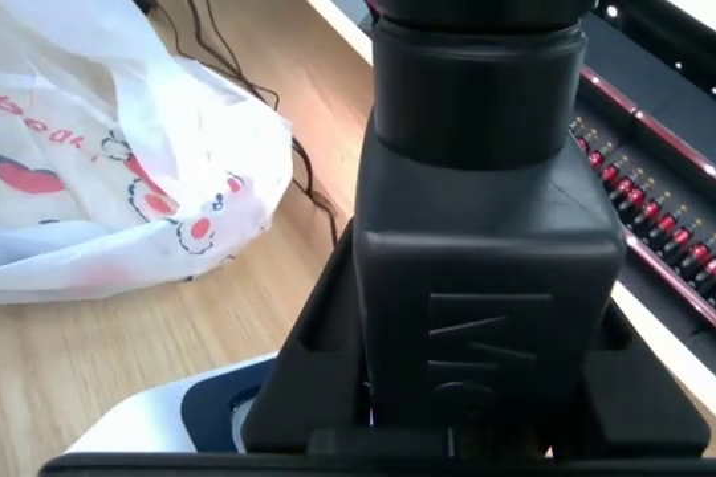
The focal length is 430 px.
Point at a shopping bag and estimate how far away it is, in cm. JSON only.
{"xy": [145, 150], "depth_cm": 32.9}
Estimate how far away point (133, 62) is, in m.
0.343
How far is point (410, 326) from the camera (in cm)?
6.3
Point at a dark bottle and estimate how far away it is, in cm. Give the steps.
Pixel: (656, 236)
Edges: (649, 245), (684, 205)
Size in the image = sqrt((684 - 649)^2 + (245 - 205)^2) = 53 px
True size ≈ 21.7 cm
Depth = focal length * true size / size in the image = 430 * 21.7 / 53 = 176.1 cm
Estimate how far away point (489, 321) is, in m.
0.062
